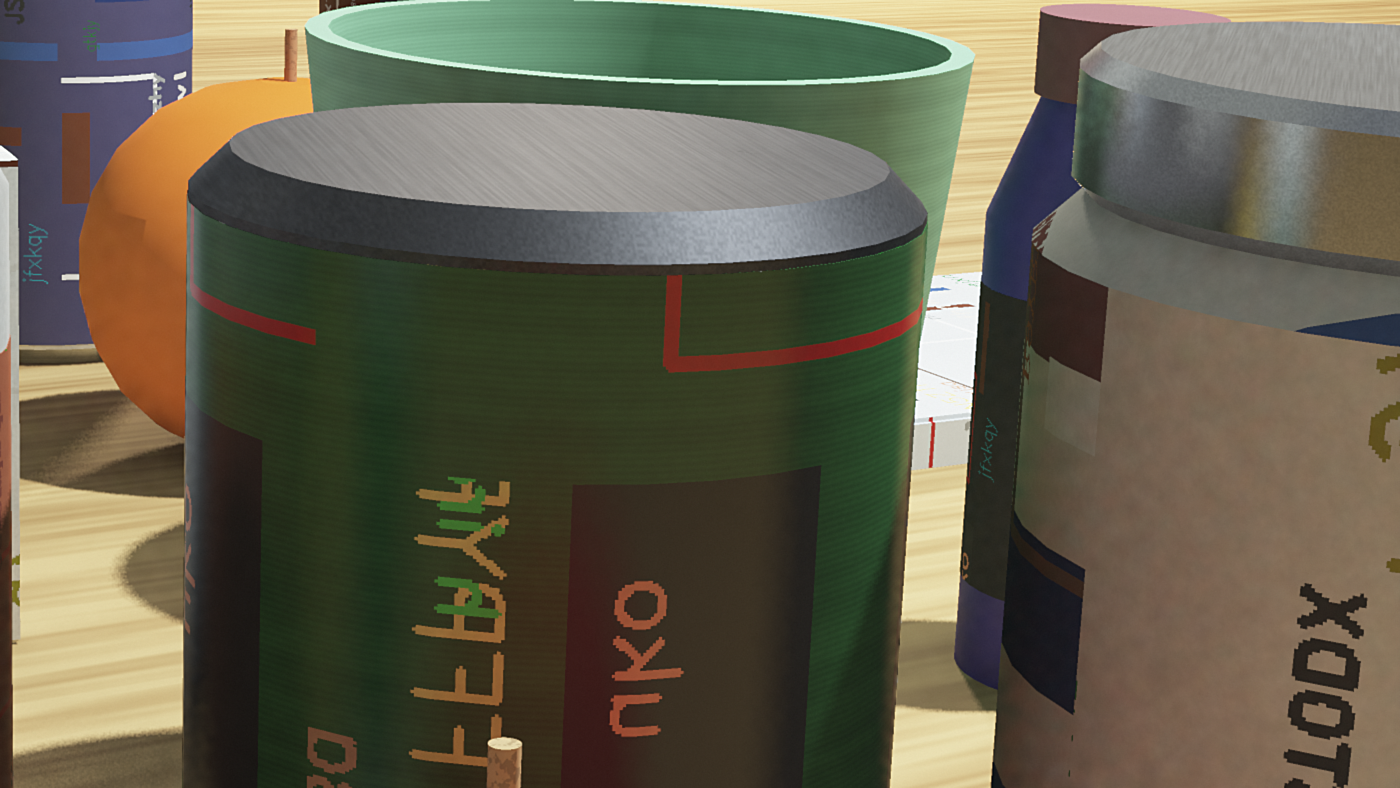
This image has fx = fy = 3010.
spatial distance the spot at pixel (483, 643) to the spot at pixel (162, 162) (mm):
311
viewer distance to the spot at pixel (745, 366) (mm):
274
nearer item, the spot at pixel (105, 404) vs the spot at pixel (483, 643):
spot at pixel (483, 643)
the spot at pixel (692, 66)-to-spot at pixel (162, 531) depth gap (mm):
115
